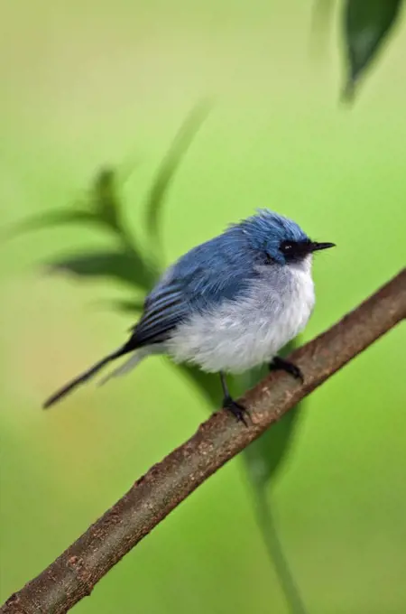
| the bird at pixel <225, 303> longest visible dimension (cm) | 11.2 |
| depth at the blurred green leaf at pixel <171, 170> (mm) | 344 |
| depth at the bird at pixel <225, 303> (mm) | 389 |
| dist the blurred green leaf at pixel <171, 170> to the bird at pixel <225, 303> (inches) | 2.5 |
